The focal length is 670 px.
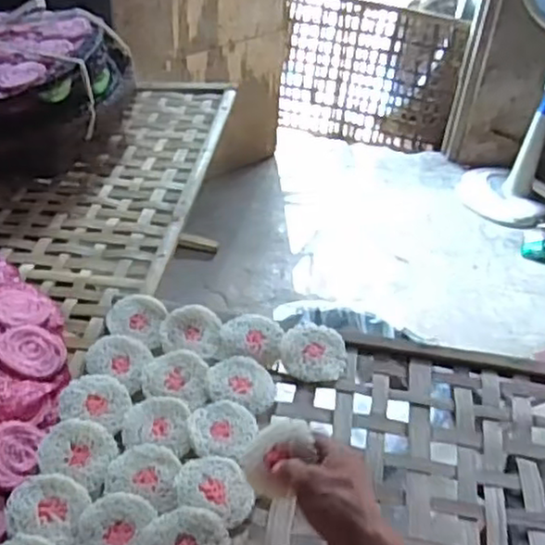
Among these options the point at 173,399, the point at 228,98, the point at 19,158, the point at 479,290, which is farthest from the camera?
the point at 479,290

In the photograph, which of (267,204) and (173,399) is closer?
(173,399)

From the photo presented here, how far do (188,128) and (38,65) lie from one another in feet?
0.848

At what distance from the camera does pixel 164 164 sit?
108.0 cm

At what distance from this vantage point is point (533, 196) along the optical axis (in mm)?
2444

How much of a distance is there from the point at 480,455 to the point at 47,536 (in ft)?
1.438

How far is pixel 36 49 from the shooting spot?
108.8cm

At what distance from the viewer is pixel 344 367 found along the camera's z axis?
766 mm

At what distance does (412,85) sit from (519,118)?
443 millimetres

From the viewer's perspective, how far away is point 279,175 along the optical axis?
8.681 ft

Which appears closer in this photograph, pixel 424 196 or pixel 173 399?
pixel 173 399

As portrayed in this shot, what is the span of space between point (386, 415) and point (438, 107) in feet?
7.188

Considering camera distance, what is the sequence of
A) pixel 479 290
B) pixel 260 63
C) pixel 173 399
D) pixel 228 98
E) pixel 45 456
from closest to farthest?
pixel 45 456 → pixel 173 399 → pixel 228 98 → pixel 479 290 → pixel 260 63

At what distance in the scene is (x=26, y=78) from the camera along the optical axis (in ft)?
3.359

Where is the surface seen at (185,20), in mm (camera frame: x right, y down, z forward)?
(-269, -767, 2130)

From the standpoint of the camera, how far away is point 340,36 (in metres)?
2.603

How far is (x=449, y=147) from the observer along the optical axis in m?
2.710

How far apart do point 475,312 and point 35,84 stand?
5.011 ft

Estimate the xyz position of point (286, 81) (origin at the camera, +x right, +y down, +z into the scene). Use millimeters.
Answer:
(51, -737, 2703)

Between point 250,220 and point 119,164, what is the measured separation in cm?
138.1

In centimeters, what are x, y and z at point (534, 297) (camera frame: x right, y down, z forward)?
(81.0, 8.1, 216.2)

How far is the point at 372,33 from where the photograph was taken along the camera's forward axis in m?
2.603

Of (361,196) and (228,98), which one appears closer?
(228,98)
